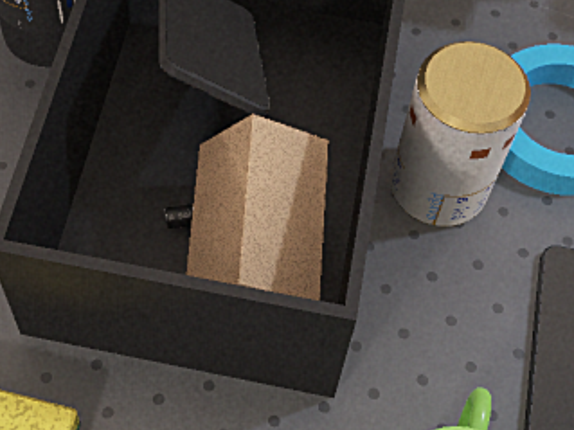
Query: Based on this photo, what's the distance between the point at column 231, row 241 and the point at column 366, row 175?
Options: 8.8 cm | 4.8 cm
Result: 8.8 cm
Query: Find the distance between the point at column 76, row 197 and the point at column 528, row 13.
Options: 36.7 cm | 147.7 cm | 92.9 cm | 58.4 cm
Result: 36.7 cm
Query: By how much does the camera's distance to the point at column 544, row 74 exceed its distance to the point at column 366, row 175?
Options: 11.9 cm | 8.0 cm | 17.6 cm | 5.4 cm
Result: 17.6 cm
Query: How much distance separates the camera from the point at column 76, row 197?
Options: 118.7 cm | 321.5 cm | 72.1 cm | 195.3 cm
Result: 72.1 cm
Query: From where this photo was taken, how far away is the point at column 528, row 13?
Options: 53.2 cm | 82.3 cm
Result: 82.3 cm
Query: What's the depth to the point at column 119, row 126?
Options: 40.7 cm | 75.0 cm | 22.1 cm
Result: 75.0 cm
Query: Give me the depth of the point at column 231, row 241.
Options: 62.6 cm | 122.8 cm
Result: 62.6 cm
Query: Tell me the distance from the camera to the point at column 416, row 33.
Options: 54.2 cm | 80.8 cm | 36.4 cm
Result: 80.8 cm
